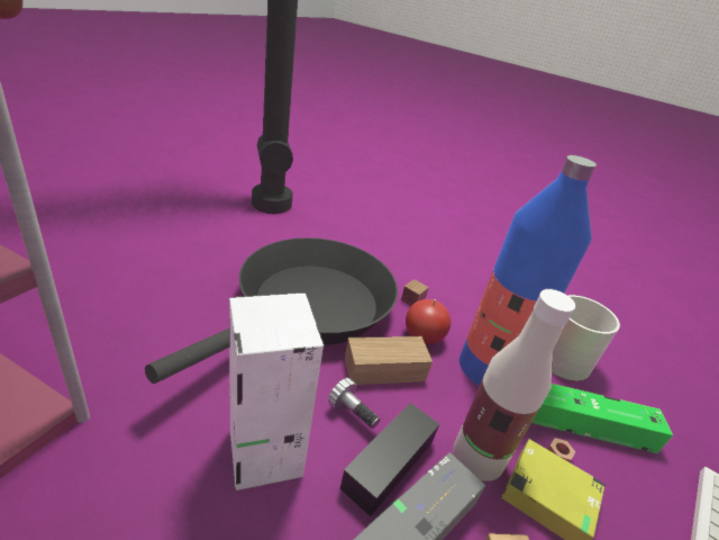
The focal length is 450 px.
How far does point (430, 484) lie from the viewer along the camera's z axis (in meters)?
0.445

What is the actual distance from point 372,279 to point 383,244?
0.511 feet

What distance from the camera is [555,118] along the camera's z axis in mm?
2107

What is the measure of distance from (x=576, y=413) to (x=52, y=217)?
2.876 ft

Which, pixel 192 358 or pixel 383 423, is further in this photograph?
pixel 383 423

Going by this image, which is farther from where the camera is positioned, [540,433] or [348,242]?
[348,242]

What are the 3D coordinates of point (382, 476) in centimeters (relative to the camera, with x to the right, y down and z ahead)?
(2.3, 20.3, 44.7)

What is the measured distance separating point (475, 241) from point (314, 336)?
668 mm

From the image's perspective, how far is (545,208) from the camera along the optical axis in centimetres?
49.1

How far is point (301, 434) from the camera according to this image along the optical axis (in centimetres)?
42.7

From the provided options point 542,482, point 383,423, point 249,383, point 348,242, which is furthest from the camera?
point 348,242

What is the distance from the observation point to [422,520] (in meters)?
0.414

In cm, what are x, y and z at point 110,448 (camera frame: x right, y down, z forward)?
(-25.4, 18.2, 46.3)

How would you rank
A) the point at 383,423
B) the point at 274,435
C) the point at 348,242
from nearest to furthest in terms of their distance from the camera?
the point at 274,435 < the point at 383,423 < the point at 348,242

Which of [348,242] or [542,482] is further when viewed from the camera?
[348,242]

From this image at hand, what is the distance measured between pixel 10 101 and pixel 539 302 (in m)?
1.438

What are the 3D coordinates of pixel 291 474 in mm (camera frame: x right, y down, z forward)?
(-69, 207, 460)

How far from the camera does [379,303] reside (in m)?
0.716

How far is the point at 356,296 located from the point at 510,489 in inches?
14.13

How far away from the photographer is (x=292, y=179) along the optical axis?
3.545 ft

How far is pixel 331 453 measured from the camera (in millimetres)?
497

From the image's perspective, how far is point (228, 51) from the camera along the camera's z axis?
7.238 feet

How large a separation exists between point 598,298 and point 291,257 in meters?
0.576
